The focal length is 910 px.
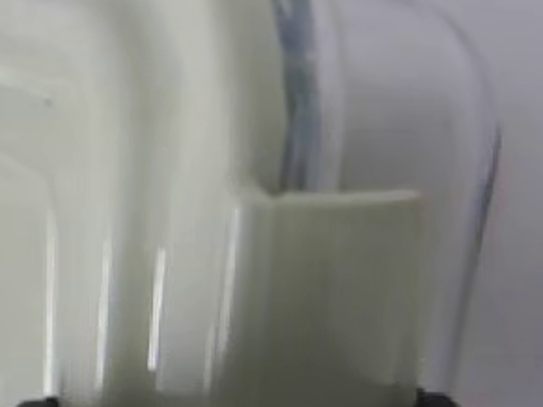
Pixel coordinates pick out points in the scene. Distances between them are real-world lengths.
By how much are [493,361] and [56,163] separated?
79 mm

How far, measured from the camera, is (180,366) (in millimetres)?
92

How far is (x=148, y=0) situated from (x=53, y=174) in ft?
0.082

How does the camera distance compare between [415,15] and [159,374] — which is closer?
[159,374]

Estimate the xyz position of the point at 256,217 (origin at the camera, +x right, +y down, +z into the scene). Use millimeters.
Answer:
(-1, 1, 86)

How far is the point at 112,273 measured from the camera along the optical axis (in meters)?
0.096

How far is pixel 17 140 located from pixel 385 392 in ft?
0.185

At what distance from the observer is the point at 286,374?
9.0 cm

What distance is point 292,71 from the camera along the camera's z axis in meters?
0.092

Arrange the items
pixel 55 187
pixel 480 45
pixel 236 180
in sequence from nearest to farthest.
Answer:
1. pixel 236 180
2. pixel 55 187
3. pixel 480 45

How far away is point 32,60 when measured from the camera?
0.111 m

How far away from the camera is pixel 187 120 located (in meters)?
0.092

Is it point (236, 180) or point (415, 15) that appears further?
point (415, 15)

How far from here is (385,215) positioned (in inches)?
3.63

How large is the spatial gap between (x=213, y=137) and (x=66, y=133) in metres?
0.024

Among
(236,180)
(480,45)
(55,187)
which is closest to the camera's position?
(236,180)

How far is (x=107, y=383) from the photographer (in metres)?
0.097

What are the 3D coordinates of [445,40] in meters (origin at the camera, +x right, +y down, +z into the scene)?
(0.028, -0.026, 0.149)

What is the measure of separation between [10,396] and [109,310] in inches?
1.46

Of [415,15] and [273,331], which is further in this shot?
[415,15]

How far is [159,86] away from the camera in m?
0.095

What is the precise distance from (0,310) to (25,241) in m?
0.013

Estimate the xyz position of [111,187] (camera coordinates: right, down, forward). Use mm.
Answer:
(-17, -2, 96)
